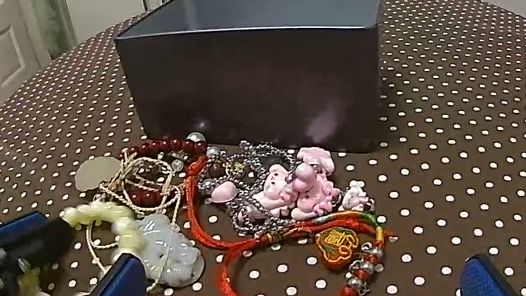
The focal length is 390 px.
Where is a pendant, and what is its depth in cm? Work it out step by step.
Pixel: (335, 243)
Endpoints: (337, 227), (337, 271)
Size in the image = 271 − 227 = 44 px
True size ≈ 1.7 cm
Depth = focal length × true size / size in the image = 390 × 1.7 / 44 = 15.1 cm
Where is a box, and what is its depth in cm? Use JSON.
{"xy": [257, 63], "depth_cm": 18.6}
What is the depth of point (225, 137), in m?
0.218
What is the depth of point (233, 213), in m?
0.172
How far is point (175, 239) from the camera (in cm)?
15.7
